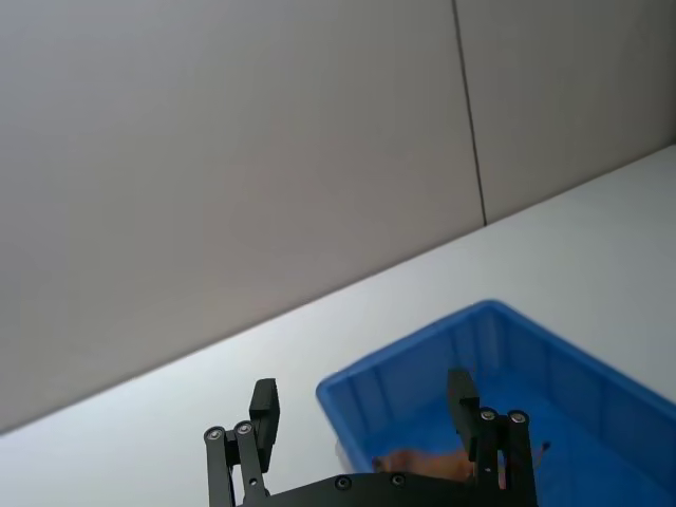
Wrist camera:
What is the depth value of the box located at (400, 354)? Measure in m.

It's 0.334 m away.

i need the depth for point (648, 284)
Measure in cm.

I'd say 43.8 cm.

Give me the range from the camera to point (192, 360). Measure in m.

0.522 m.

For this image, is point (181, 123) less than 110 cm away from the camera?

yep

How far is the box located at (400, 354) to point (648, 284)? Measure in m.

About 0.301 m, straight-line.

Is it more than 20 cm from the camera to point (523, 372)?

yep

